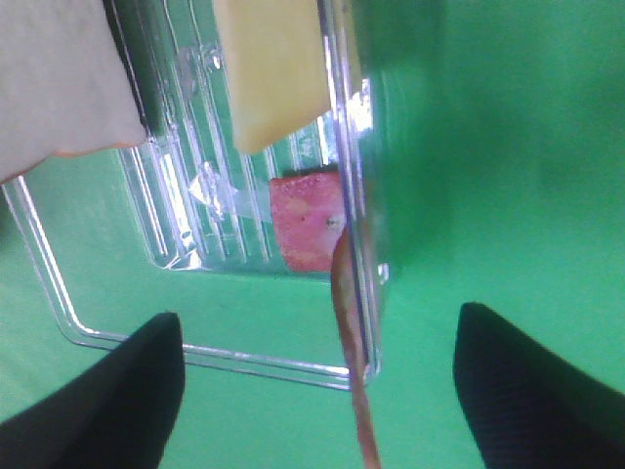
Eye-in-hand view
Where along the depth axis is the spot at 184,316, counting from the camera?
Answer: The depth is 10 inches.
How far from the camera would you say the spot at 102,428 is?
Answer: 3 inches, roughly.
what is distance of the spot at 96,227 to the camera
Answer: 10 inches.
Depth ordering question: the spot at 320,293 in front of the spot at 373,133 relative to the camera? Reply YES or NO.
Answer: NO.
